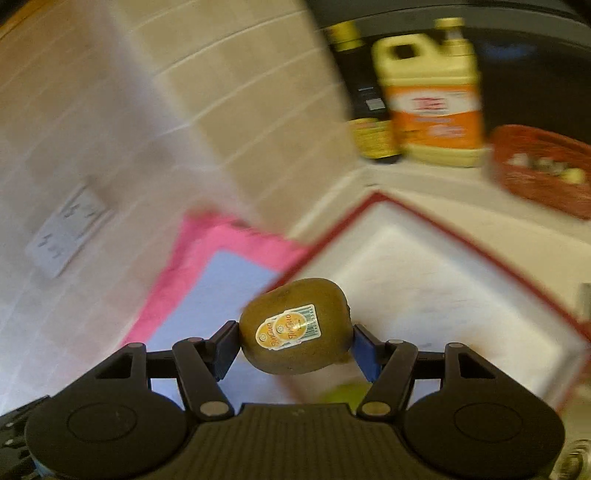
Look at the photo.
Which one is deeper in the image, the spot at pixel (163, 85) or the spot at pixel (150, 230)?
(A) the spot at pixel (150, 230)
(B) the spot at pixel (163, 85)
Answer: A
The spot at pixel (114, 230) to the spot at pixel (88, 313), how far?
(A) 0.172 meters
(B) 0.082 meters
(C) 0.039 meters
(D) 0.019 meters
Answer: A
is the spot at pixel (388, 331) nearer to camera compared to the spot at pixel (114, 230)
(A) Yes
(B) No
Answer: A
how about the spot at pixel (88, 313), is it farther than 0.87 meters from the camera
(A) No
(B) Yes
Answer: A
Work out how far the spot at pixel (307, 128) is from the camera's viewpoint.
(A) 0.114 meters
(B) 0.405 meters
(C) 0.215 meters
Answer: B
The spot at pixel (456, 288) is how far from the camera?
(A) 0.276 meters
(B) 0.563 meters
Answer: A
